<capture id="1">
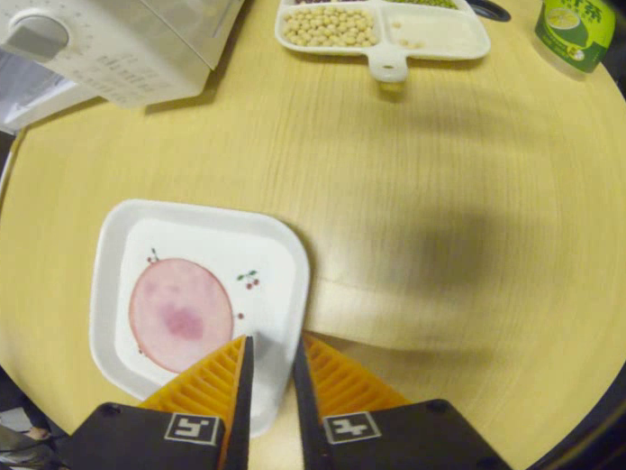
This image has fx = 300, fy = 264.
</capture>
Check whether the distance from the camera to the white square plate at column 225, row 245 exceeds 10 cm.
yes
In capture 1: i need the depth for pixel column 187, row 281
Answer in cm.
15.5 cm
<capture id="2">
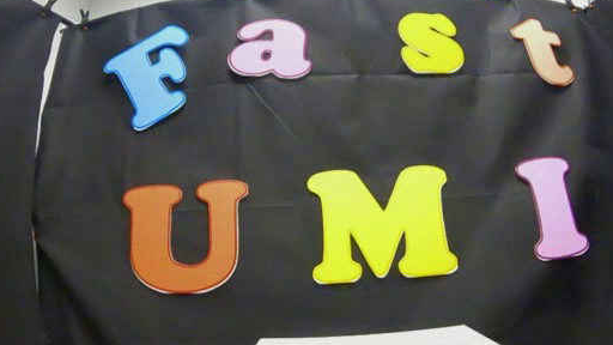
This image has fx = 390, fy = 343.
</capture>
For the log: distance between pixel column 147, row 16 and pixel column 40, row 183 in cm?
65.9 cm
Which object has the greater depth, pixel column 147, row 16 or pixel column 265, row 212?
pixel column 147, row 16
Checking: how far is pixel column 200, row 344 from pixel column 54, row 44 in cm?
107.3 cm
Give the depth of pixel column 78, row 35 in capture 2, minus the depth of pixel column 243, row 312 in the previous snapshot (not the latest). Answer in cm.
85.3 cm
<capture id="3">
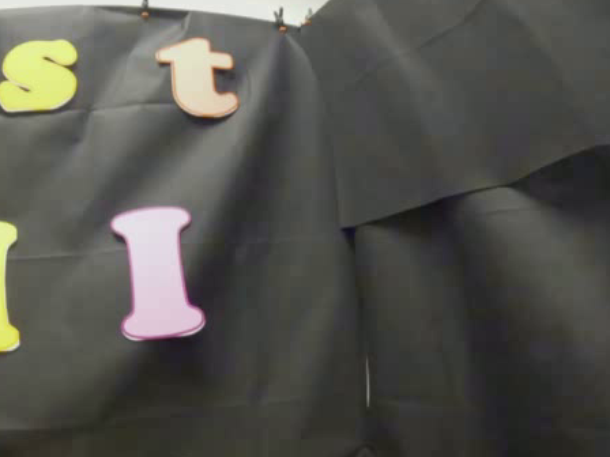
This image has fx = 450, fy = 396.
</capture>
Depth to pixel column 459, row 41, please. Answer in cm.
73.1 cm
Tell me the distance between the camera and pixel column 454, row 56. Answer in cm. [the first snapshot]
14.1 cm
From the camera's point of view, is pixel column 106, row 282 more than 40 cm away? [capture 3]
yes
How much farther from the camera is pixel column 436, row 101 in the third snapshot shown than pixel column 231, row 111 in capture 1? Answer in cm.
60.0 cm
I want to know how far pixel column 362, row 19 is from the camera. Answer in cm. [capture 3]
95.3 cm
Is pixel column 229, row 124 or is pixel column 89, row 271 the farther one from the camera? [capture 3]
pixel column 229, row 124
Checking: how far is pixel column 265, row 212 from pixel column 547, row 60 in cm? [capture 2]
98.2 cm
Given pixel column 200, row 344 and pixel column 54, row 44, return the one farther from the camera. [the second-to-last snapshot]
pixel column 54, row 44
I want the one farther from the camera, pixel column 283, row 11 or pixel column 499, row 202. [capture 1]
pixel column 283, row 11
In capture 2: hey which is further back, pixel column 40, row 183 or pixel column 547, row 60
pixel column 547, row 60
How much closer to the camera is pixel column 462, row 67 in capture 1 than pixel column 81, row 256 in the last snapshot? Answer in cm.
57.7 cm
